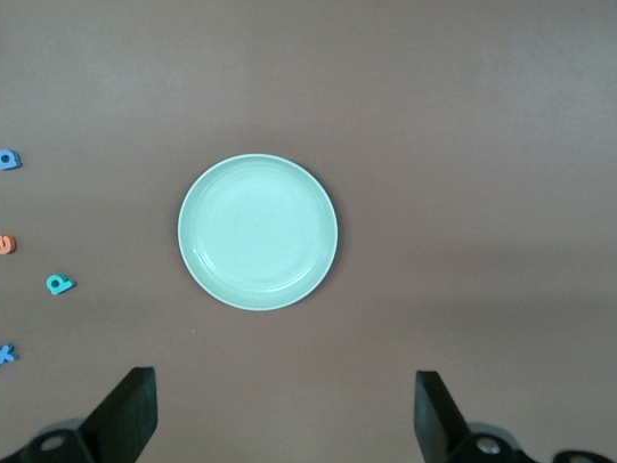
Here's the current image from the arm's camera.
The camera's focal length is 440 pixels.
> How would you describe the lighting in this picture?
Soft and fairly even, with faint shadows
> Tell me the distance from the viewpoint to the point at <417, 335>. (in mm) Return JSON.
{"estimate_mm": 592}
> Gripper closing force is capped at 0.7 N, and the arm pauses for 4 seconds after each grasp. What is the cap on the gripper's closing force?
The closing force is capped at 0.7 N.
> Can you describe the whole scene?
A round, pale turquoise plate lies empty on a plain grey-brown surface. Along the left side are a few small, colourful pieces shaped like letters, in blue, orange and teal. Two dark gripper fingers reach in from the bottom corners.
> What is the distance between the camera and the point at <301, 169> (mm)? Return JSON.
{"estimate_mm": 534}
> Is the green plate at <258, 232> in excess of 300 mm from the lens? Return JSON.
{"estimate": true}
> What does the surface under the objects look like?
A plain, smooth grey-brown surface
